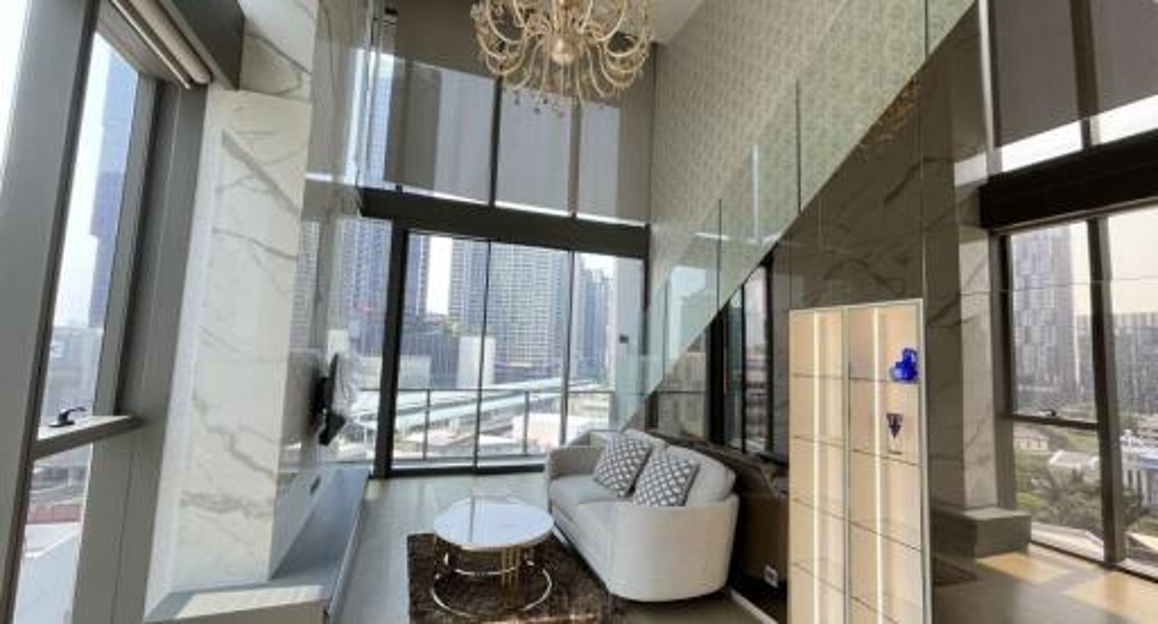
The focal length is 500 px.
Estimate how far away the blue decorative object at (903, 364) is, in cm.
246.6
